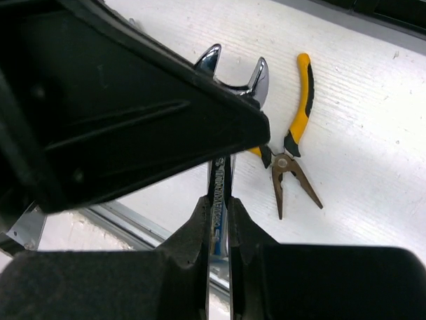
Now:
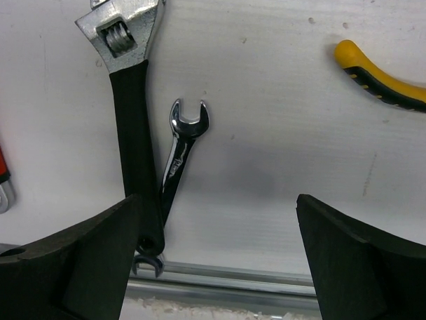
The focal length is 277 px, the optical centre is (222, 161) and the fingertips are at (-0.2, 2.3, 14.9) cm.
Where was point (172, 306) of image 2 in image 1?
[85, 220]
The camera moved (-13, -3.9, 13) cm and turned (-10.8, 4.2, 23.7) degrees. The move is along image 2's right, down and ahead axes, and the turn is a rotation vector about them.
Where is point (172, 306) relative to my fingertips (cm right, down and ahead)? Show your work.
In image 1: (85, 220)
Lens distortion: small
Without the rotation = (85, 220) rotated by (10.8, -4.2, -23.7) degrees = (91, 223)
Shift in y = 223 - 306 = -83 px
Pixels from centre = 223 - 161 = 62 px
Depth = (focal length × move down - pixels from centre × move ahead) / shift = (277 × (-3.9) - 62 × 13) / (-83) = (-1080.3 - 806) / (-83) = -1886.3 / (-83) = 22.7 cm
Right of the camera ≈ -4.1 cm
Down from the camera ≈ 12.0 cm
Offset = (right, down, depth) - fingertips = (-4.1, 12.0, 22.7) - (-0.2, 2.3, 14.9) = (-3.9, 9.7, 7.8) cm
If I closed now, would that point be between the fingertips? no
